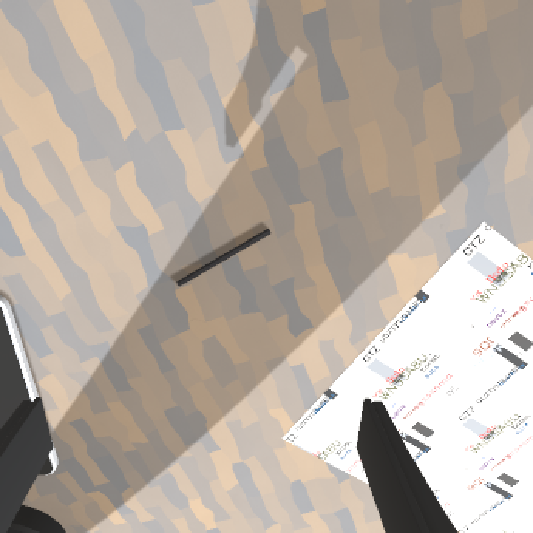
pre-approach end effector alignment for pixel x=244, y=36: 1.2 cm to the right, 11.2 cm up
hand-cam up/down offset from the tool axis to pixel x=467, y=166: 4.7 cm up
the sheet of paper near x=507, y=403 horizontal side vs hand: right
